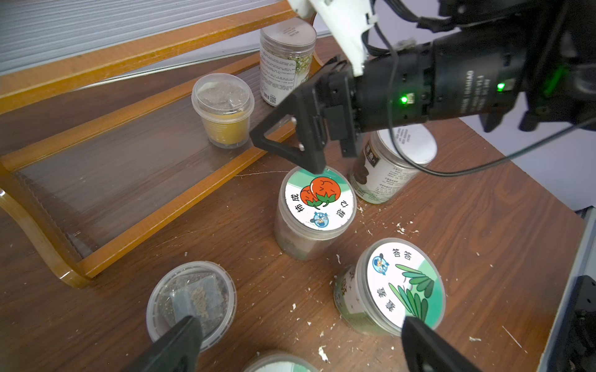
What's the range from the camera to the point at [73, 344]? Round it.
=> 20 cm.
How far is the point at [310, 59] from the point at [149, 288]? Round it.
=> 36 cm.
Tell me the distance between the point at [365, 55] and the point at [147, 267]. Round it.
=> 30 cm.
Which is further off, the point at [533, 345] or the point at [147, 267]?
=> The point at [533, 345].
